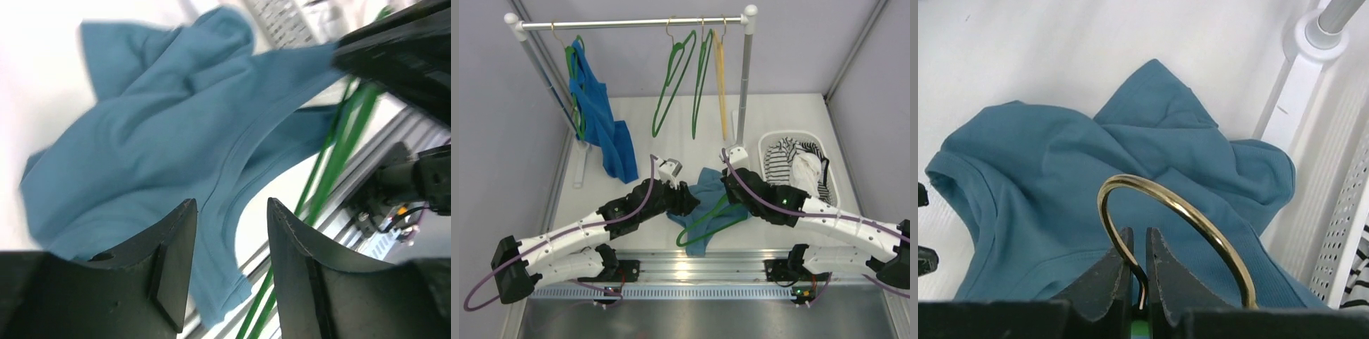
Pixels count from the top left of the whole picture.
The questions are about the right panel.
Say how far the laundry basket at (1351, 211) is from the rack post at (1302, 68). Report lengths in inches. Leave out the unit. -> 6.1
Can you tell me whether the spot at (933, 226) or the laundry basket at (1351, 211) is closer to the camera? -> laundry basket at (1351, 211)
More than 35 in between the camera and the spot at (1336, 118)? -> no
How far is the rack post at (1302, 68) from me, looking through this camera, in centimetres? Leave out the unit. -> 35.2
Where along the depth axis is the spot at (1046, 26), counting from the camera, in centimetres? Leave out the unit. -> 37.5
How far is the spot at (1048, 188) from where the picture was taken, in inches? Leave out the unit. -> 12.3
